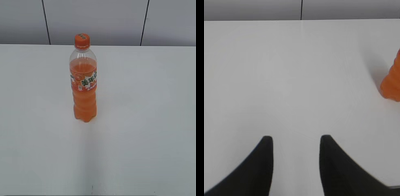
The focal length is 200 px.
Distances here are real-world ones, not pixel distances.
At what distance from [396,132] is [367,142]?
0.067m

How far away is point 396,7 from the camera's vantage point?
2.543ft

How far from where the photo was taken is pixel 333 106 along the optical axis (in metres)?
0.459

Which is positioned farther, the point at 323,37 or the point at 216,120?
the point at 323,37

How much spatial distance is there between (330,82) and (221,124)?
0.276 m

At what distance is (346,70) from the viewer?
0.545m

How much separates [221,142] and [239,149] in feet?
0.129

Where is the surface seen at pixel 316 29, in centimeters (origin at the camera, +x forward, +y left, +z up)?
(68.1, -5.1, 23.3)

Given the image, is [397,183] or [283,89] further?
[283,89]

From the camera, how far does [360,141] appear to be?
403mm

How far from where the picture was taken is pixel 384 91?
48.8 centimetres

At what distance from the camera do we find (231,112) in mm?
434

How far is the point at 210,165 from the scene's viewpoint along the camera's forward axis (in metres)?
0.355

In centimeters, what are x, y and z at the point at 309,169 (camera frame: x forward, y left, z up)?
(36.1, -1.4, -12.6)

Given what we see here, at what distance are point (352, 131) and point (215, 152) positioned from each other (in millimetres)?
270

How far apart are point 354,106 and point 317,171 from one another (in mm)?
173

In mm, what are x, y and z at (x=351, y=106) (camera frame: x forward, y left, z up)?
(461, -112, -19)

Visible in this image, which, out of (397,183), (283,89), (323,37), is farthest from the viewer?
(323,37)

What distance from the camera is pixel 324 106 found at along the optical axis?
0.458m

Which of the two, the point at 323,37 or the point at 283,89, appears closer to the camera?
the point at 283,89

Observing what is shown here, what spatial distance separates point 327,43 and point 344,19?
0.173 metres

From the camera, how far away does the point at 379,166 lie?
14.63 inches

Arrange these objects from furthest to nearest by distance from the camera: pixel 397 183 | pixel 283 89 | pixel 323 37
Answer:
1. pixel 323 37
2. pixel 283 89
3. pixel 397 183
